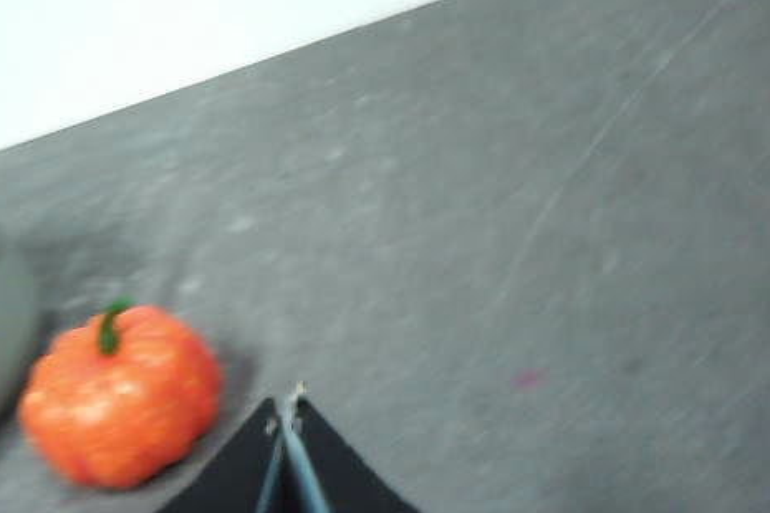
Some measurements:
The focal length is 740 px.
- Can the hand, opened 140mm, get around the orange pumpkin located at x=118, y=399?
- yes
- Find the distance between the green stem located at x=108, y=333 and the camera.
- Looks like 0.320m.
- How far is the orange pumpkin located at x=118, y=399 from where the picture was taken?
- The camera is 0.300m from the orange pumpkin located at x=118, y=399.
